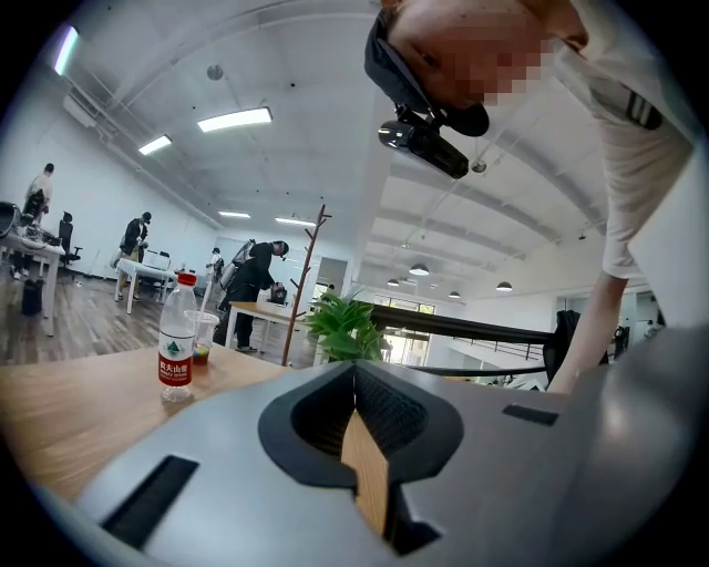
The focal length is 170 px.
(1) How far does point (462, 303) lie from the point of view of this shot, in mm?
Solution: Approx. 6759 mm.
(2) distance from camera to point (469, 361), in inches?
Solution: Approx. 253.0 in.
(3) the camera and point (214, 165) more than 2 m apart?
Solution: Yep.
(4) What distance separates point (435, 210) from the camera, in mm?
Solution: Approx. 4066 mm.
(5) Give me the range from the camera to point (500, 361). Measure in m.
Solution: Approx. 4.676 m.
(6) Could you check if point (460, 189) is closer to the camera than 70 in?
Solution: Nope.
